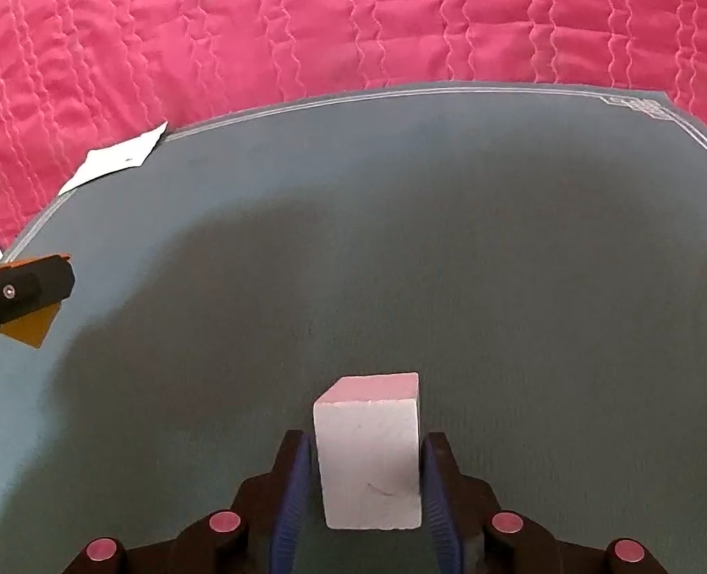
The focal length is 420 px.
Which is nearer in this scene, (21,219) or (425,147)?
(425,147)

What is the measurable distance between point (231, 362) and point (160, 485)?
0.061m

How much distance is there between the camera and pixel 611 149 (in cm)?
27.5

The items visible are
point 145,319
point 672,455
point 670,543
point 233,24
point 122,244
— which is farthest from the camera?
point 233,24

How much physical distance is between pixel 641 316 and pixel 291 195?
0.731 ft

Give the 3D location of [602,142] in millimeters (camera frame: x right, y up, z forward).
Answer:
(201, 124, 285)

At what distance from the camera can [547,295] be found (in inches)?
6.74

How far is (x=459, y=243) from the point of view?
208mm

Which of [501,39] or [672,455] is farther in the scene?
[501,39]

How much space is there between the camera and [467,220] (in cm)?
22.3

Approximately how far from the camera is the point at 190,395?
0.164 metres

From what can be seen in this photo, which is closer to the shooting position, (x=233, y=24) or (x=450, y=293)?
(x=450, y=293)

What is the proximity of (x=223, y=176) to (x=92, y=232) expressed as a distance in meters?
0.130

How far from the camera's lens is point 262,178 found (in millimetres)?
311

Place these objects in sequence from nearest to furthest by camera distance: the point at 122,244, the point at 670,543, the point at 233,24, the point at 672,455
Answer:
the point at 670,543, the point at 672,455, the point at 122,244, the point at 233,24

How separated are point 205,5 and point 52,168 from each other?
37.6 centimetres

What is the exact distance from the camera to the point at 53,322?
0.751 ft

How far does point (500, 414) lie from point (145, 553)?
4.60 inches

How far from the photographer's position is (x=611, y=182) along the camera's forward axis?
237 mm

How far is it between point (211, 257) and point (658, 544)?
256mm

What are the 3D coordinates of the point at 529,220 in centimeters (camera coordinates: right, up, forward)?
(9.7, 3.9, 21.6)

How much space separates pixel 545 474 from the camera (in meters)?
0.113

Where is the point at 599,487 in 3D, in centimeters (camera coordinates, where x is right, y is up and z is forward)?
(7.9, -6.2, 10.5)
